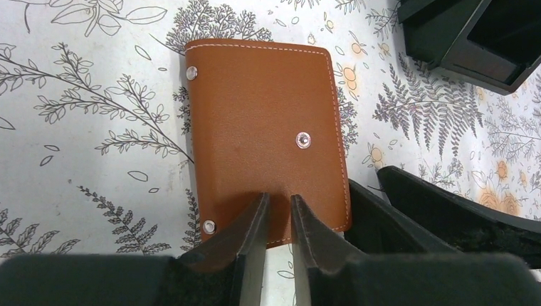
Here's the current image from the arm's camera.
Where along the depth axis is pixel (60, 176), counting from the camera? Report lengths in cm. I'd estimate 12.5 cm.
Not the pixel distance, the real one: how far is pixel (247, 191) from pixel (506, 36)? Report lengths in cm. roughly 29.5 cm
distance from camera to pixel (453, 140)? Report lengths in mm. 265 mm or so.
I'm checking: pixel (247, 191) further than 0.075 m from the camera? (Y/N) Y.
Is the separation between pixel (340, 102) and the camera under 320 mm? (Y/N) Y.
